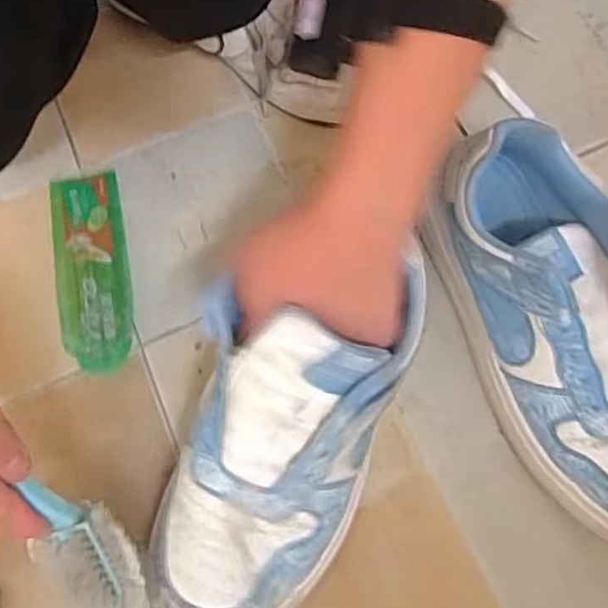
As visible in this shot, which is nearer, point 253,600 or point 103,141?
point 253,600

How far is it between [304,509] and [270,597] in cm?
5.1

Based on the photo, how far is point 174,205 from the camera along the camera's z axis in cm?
51.0

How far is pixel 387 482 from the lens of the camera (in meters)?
0.486

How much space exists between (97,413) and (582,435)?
1.013 feet

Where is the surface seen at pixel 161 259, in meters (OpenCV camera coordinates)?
(-0.111, -0.040, 0.500)

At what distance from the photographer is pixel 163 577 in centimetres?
40.5

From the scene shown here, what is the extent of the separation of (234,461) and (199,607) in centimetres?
7.5

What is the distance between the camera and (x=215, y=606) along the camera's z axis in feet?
1.313

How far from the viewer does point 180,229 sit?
50.6cm

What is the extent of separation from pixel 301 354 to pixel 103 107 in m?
0.291

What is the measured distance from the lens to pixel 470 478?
48.2cm

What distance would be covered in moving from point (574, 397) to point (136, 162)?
35.1 centimetres

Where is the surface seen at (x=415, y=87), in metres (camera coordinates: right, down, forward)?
(0.055, -0.111, 0.319)

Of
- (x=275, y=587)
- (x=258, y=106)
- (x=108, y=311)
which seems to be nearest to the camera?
(x=275, y=587)

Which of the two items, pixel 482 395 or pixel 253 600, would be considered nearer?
pixel 253 600

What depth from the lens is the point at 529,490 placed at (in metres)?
0.480

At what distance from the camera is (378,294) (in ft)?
1.250

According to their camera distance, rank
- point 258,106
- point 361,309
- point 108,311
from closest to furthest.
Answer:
point 361,309 → point 108,311 → point 258,106

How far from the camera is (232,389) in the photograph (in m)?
0.393

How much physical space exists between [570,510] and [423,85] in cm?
29.4

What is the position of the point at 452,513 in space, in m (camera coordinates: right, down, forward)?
(0.091, 0.124, 0.478)

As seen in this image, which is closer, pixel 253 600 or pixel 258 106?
pixel 253 600
